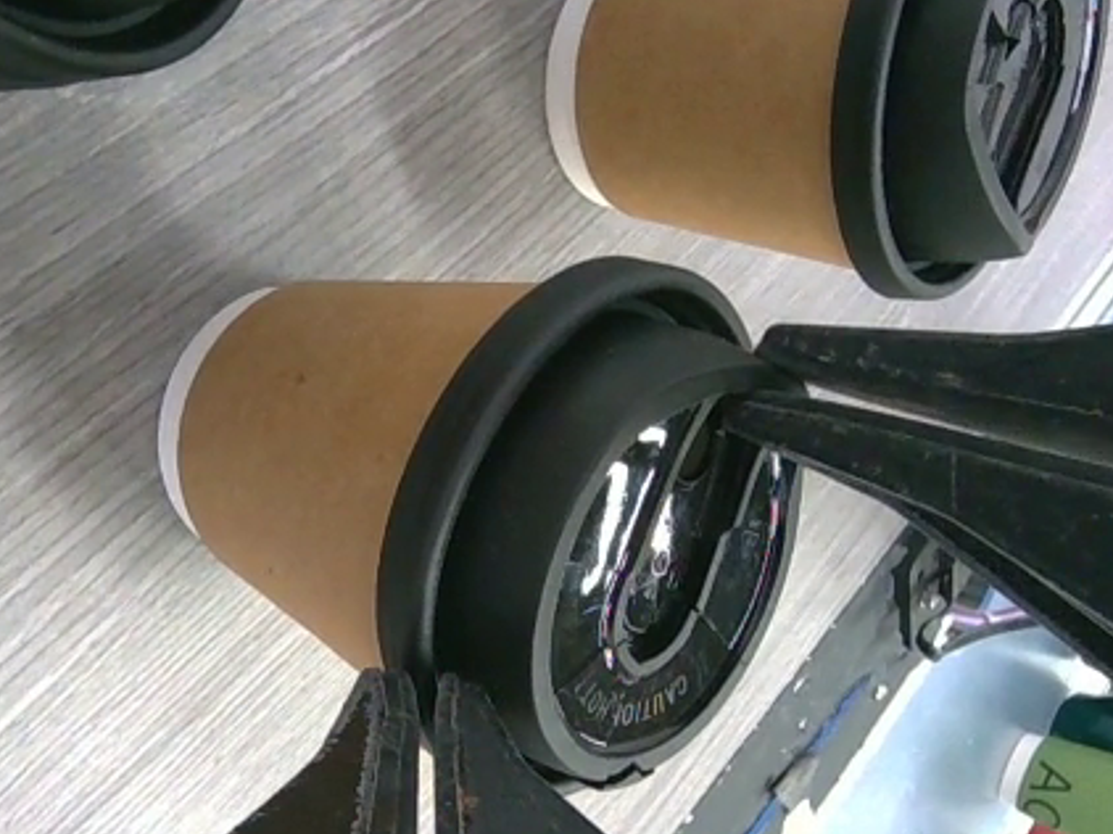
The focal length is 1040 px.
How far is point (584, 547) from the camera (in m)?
0.145
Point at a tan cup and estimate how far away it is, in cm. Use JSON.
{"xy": [299, 399], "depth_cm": 16.7}
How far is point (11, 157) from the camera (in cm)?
17.4
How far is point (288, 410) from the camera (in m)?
0.168
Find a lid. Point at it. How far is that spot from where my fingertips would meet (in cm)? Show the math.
Where the fingertips would meet: pixel (416, 689), depth ≈ 14.9 cm
Lid: pixel (615, 555), depth ≈ 15.0 cm
Forward = object depth − fingertip depth = 15.0 − 14.9 = 0.1 cm
Right of the fingertips ≈ 2.9 cm
Down from the fingertips ≈ -1.9 cm
Total distance = √(forward² + right² + down²) = √(0.1² + 2.9² + (-1.9)²) = 3.5 cm
